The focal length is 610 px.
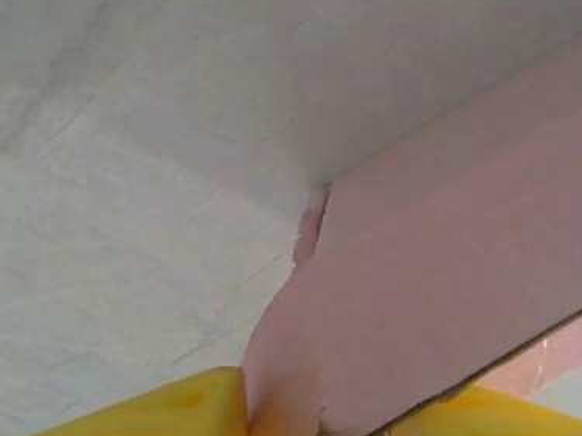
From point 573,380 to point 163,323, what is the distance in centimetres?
16.3

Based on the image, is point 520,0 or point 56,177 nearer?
point 520,0

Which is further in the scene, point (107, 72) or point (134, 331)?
point (134, 331)

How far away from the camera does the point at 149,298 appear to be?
0.240 metres

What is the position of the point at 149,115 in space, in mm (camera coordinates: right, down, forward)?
(-51, -38, 222)

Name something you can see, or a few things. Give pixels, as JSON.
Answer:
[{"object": "box", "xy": [571, 199]}]

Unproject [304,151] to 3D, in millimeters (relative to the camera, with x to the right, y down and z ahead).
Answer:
(5, -25, 223)

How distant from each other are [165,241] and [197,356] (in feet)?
0.158

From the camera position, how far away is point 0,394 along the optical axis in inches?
9.99

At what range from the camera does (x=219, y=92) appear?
0.219 meters

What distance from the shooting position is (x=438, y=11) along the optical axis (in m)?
0.208

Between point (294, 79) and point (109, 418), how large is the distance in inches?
6.31

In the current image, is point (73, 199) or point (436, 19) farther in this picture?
point (73, 199)

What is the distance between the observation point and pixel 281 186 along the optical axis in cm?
22.7

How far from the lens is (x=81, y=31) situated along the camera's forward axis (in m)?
0.216

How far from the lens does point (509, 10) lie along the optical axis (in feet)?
0.680

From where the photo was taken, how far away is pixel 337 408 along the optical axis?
0.083m

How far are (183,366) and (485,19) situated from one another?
17.4 cm
